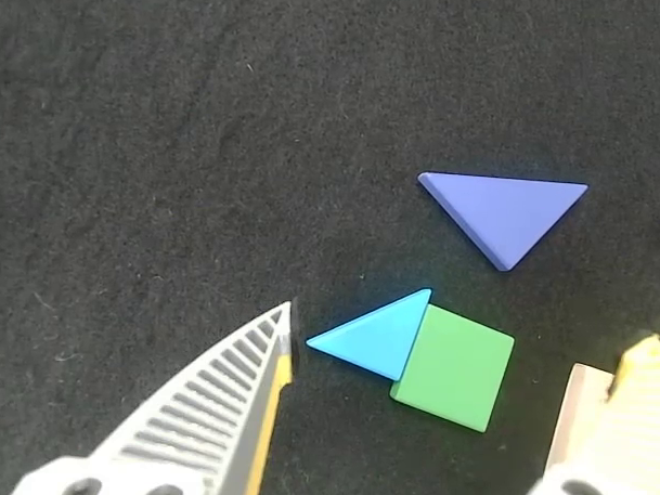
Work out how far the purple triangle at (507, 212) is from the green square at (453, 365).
My estimate is 2.3 in.
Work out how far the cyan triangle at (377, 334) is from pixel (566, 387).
My estimate is 3.1 in.
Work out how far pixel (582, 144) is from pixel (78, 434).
My estimate is 8.2 in.
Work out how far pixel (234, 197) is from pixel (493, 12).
My estimate is 4.9 in.
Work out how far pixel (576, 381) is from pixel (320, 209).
My estimate is 4.4 in.
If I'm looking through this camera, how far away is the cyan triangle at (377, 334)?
It's roughly 6.6 in from the lens.
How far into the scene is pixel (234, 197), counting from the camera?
Roughly 6.7 in.
